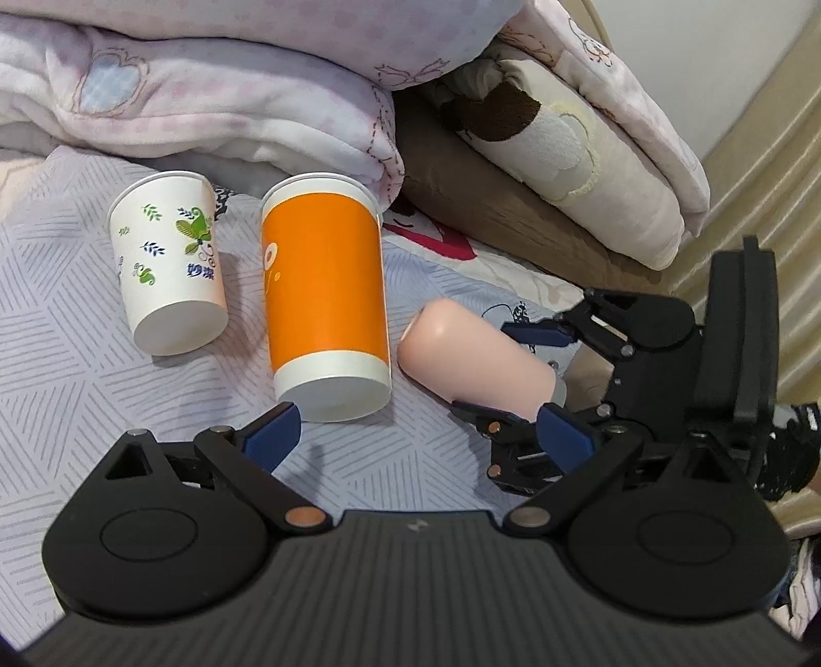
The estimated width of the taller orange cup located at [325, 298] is 67 millimetres.
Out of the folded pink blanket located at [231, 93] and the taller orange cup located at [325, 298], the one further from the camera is the folded pink blanket.
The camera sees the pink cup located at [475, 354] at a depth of 240 millimetres.
